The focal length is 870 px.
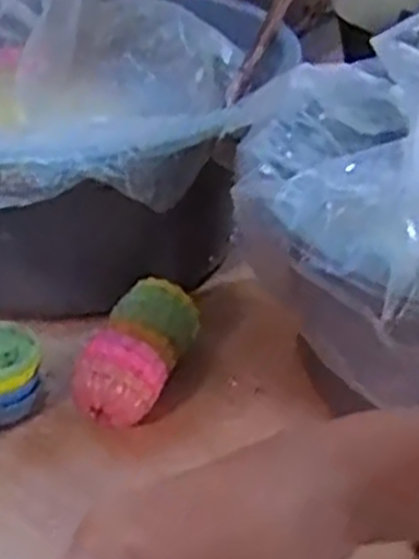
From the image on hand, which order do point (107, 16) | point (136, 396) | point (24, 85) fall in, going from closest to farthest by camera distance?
point (136, 396) → point (24, 85) → point (107, 16)

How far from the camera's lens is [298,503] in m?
0.253

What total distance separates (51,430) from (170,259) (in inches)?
8.01

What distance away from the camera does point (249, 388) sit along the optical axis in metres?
0.658

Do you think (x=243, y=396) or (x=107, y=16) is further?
(x=107, y=16)

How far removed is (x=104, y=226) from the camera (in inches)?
28.52

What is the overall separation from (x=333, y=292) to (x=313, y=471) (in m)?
0.225

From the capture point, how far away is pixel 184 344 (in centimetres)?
64.5

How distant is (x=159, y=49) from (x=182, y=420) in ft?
1.399

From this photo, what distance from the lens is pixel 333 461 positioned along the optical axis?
26.8 centimetres

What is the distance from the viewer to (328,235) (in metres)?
0.483

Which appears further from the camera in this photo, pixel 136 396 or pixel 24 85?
pixel 24 85

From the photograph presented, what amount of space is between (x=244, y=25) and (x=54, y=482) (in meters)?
0.491

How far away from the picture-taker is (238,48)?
834mm

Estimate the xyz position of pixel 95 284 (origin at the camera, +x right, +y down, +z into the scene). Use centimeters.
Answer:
(-9.8, 0.4, 74.1)

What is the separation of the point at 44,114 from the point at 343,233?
375 millimetres

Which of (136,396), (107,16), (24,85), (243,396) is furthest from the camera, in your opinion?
(107,16)

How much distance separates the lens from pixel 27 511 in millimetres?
549

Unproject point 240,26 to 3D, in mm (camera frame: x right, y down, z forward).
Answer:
(30, -247, 851)

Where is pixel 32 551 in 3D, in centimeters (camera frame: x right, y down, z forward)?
(-10.8, 16.6, 52.5)

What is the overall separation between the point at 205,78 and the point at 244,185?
0.355m

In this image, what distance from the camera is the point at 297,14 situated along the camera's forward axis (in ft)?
5.783
